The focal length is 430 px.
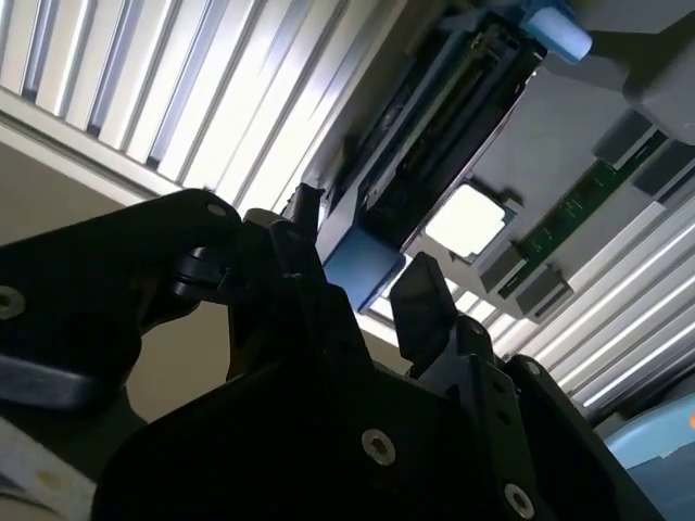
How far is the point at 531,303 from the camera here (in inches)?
12.11

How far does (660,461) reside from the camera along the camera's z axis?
0.374 meters

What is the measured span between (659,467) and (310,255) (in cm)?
43.7

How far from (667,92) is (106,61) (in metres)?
0.281

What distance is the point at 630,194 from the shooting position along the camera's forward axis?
0.284 metres

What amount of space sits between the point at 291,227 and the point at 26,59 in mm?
253

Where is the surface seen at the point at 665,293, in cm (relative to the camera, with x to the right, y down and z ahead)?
(24.7, 2.3, 33.1)

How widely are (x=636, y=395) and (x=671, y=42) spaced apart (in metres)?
0.360

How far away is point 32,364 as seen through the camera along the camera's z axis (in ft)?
0.183

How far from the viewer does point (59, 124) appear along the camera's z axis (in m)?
0.274

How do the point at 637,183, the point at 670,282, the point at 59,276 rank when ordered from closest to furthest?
the point at 59,276 < the point at 637,183 < the point at 670,282

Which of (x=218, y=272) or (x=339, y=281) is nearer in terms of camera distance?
(x=218, y=272)

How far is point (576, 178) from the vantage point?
277 millimetres

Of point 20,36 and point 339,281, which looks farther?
point 20,36

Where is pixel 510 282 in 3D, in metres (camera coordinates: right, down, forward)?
(0.112, 0.013, 0.293)

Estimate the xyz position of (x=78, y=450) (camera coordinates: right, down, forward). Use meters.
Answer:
(-0.036, 0.025, 0.056)

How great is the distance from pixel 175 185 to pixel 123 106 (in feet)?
0.186

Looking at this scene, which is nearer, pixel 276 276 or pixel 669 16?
pixel 276 276

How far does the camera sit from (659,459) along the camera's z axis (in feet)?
1.224

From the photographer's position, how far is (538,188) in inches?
11.06

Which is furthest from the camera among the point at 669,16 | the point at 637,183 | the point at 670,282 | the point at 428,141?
the point at 670,282

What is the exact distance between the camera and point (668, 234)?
12.01 inches

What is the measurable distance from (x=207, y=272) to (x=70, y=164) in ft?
0.844
